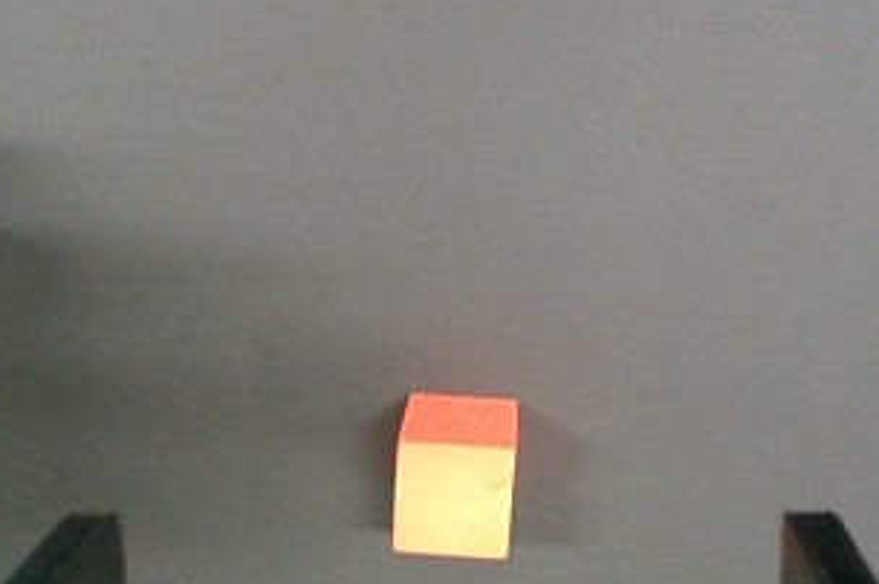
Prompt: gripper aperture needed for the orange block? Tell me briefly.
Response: roughly 0.062 meters

